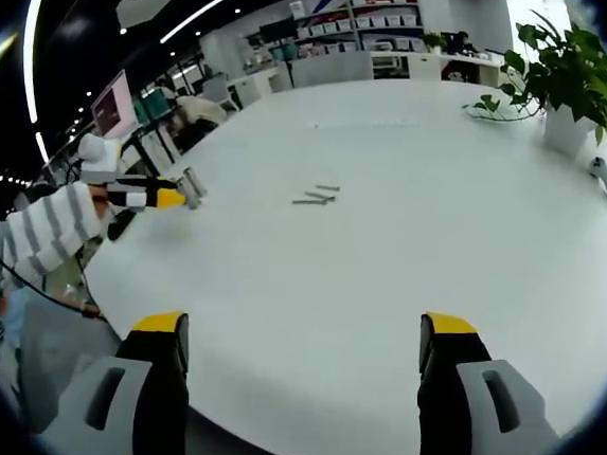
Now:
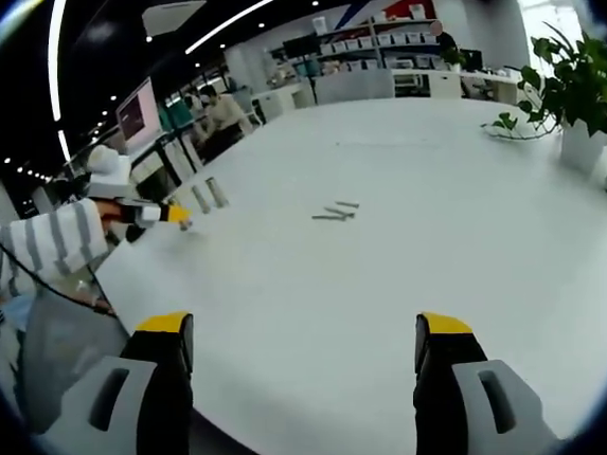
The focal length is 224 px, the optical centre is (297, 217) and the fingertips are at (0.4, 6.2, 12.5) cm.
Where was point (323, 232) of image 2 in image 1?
[305, 217]
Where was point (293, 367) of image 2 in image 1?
[289, 358]
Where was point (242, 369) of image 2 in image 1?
[237, 363]
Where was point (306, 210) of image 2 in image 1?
[287, 195]
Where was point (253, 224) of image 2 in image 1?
[235, 213]
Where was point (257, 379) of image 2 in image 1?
[254, 372]
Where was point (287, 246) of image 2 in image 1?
[270, 233]
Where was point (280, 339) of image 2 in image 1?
[272, 329]
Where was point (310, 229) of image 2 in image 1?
[292, 214]
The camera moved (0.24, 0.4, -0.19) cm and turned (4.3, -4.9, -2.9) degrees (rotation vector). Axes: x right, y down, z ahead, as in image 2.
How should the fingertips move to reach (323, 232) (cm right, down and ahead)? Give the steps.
Match in image 1: (305, 217)
Lens distortion: small
Without the rotation = (305, 217) rotated by (-4.3, 4.9, 2.9) degrees = (324, 235)
Shift in y = 235 - 232 = 3 px, too small to triangulate
Depth ≈ 30.3 cm
Right of the camera = (x - centre x) * depth / focal length = (323 - 297) * 30.3 / 224 = 3.5 cm
Down from the camera = (y - centre y) * depth / focal length = (232 - 217) * 30.3 / 224 = 2.0 cm
Offset = (right, down, depth) - fingertips = (3.5, 2.0, 30.3) - (0.4, 6.2, 12.5) = (3.1, -4.2, 17.8) cm
Between the fingers? no
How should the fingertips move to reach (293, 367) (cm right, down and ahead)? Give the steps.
Match in image 1: (289, 358)
Lens distortion: too large to triangulate
Depth ≈ 16.9 cm
Right of the camera ≈ -0.3 cm
Down from the camera ≈ 13.5 cm
Offset = (right, down, depth) - fingertips = (-0.3, 13.5, 16.9) - (0.4, 6.2, 12.5) = (-0.7, 7.3, 4.4) cm
Between the fingers? no
